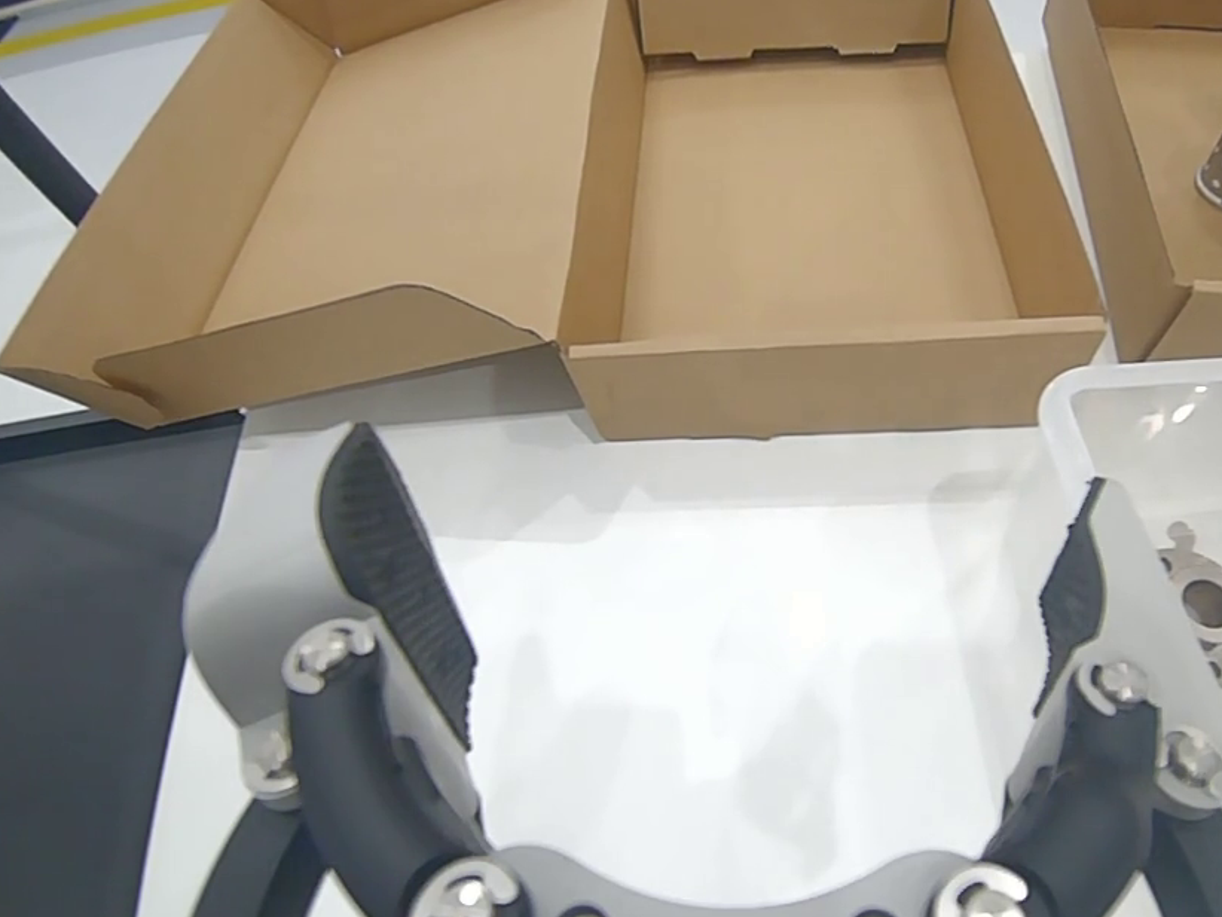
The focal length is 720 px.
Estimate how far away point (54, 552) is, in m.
0.35
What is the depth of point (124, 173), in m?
0.34
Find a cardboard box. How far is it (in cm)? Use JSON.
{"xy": [769, 186], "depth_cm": 40.2}
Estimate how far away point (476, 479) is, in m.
0.33
